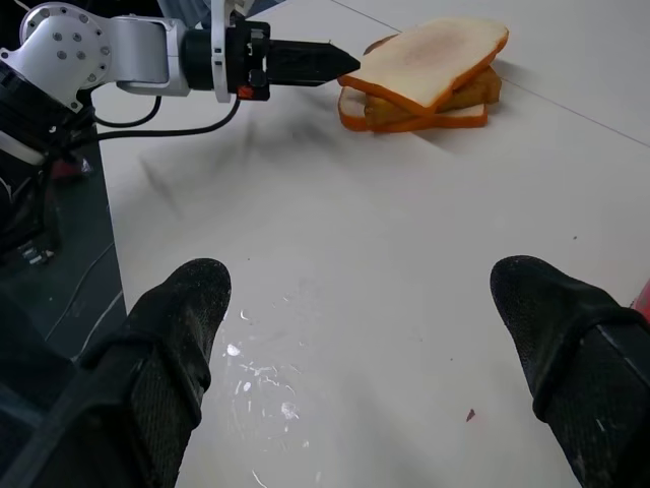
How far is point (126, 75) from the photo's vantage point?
0.991ft

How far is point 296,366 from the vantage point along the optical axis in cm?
23.4

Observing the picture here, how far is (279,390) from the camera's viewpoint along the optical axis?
22.7 cm

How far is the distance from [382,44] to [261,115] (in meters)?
0.139

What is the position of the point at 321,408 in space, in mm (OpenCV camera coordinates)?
(-1, 87, 215)

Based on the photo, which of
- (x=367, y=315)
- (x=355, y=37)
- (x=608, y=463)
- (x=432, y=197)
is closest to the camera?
(x=608, y=463)

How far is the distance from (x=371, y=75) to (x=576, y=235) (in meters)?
0.213

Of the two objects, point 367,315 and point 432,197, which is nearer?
point 367,315

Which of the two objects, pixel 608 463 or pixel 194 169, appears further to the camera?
pixel 194 169

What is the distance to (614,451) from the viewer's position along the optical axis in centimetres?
6.1

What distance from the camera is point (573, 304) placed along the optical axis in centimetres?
7.2

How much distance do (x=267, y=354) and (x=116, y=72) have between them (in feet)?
0.782

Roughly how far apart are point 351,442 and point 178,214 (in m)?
0.237

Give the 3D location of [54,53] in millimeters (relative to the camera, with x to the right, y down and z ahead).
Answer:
(-183, -131, 270)

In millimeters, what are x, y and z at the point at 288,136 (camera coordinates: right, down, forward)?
(-32, -103, 380)

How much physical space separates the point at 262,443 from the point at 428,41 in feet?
1.187

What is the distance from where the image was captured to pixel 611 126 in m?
0.298

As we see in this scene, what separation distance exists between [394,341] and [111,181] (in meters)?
0.331

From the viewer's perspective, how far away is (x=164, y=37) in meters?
0.299

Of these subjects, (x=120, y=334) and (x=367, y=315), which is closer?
(x=120, y=334)

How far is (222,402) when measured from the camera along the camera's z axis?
0.230 m

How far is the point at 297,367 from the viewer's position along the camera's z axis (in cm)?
23.3

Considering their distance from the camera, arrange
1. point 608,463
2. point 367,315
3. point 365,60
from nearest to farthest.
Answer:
point 608,463 → point 367,315 → point 365,60
